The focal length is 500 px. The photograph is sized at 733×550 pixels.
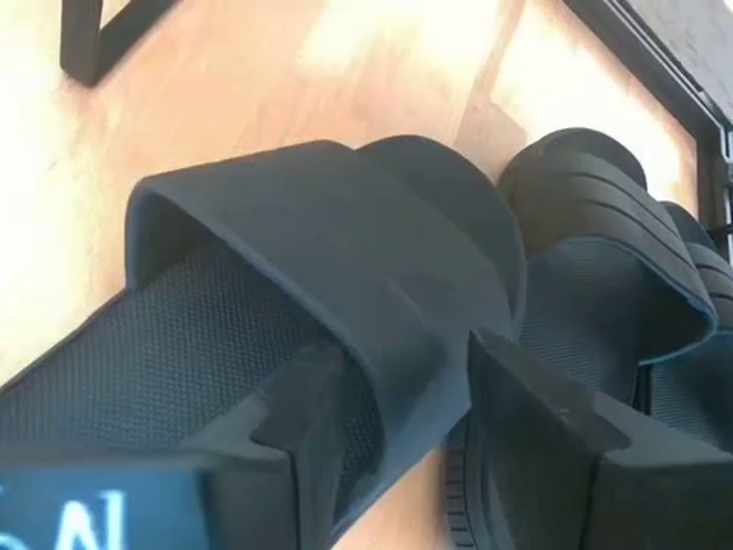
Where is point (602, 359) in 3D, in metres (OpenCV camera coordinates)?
(0.111, 0.040, 0.235)

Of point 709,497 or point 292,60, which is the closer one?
point 709,497

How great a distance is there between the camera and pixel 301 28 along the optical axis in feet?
0.772

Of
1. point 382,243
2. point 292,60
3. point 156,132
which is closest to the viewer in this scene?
point 382,243

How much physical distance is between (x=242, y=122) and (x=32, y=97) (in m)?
0.073

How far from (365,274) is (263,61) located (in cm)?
14.8

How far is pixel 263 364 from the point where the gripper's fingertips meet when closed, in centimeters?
3.8

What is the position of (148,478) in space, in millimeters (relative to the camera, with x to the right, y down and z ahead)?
(-15, 14, 34)

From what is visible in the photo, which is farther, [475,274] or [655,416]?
[655,416]

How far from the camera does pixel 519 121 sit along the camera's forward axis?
31.2 centimetres

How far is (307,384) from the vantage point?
7.7 cm

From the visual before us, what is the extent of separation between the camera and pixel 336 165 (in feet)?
0.439

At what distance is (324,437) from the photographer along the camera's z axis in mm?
77

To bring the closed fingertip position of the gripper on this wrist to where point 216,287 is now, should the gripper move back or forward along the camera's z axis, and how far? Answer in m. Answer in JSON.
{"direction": "forward", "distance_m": 0.024}

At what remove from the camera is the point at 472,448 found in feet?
0.612

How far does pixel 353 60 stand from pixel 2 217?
17.1 centimetres

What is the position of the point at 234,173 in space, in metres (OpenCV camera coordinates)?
(-0.032, -0.024, 0.118)

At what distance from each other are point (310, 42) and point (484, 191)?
126 millimetres

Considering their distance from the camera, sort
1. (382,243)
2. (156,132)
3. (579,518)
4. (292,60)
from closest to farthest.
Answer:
(579,518) → (382,243) → (156,132) → (292,60)

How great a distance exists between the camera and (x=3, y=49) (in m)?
0.158

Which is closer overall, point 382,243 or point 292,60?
point 382,243

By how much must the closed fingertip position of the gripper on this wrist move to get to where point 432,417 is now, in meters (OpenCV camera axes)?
(0.008, 0.014, 0.006)

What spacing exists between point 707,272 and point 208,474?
30.1 centimetres

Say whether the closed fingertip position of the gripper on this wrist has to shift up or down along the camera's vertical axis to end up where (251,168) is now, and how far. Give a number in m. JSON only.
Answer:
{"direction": "up", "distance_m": 0.045}

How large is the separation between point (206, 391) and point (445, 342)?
0.059 m

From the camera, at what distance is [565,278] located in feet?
0.758

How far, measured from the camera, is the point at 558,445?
0.069 meters
